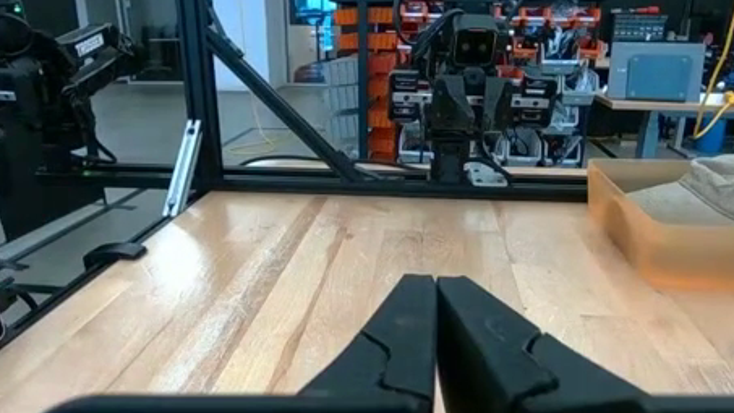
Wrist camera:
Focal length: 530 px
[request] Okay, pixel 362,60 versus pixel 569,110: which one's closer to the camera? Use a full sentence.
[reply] Of pixel 362,60 and pixel 569,110, the shallower in depth is pixel 569,110.
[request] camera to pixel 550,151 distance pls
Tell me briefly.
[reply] The photo places pixel 550,151 at a depth of 2.4 m.
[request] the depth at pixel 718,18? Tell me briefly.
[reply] The depth at pixel 718,18 is 3.5 m.
